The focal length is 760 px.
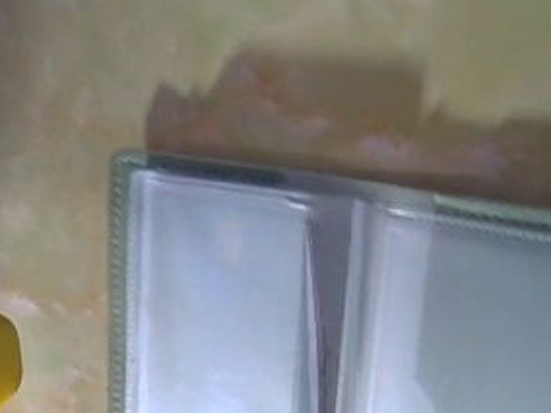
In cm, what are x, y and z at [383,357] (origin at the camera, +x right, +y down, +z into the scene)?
(2.4, 3.4, 16.7)

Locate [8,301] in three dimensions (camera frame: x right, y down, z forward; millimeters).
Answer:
(-95, 34, 270)

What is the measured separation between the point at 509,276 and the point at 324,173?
2.11 inches

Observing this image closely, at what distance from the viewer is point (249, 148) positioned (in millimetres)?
197

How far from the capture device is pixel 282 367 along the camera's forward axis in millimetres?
179

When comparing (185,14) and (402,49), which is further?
(185,14)

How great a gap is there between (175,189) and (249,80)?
33 mm

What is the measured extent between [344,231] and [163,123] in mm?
71

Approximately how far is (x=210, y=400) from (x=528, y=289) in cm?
8.9

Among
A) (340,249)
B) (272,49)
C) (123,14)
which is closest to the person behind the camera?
(340,249)

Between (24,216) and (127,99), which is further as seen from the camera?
(24,216)

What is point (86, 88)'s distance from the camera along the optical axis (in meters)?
0.235

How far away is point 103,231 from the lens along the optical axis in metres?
0.235

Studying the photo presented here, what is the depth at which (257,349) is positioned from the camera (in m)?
0.183

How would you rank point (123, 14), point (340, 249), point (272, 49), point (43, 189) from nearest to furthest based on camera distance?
point (340, 249) < point (272, 49) < point (123, 14) < point (43, 189)

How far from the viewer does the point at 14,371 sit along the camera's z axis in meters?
0.155

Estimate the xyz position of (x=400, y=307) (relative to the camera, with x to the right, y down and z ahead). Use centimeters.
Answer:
(2.8, 2.2, 16.4)

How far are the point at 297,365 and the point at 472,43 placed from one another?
0.082 metres

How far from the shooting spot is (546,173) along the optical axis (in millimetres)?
150

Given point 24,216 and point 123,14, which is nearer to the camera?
point 123,14

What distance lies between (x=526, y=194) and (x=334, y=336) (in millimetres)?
53

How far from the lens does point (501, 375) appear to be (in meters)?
0.150

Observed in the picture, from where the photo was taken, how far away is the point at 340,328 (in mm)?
172
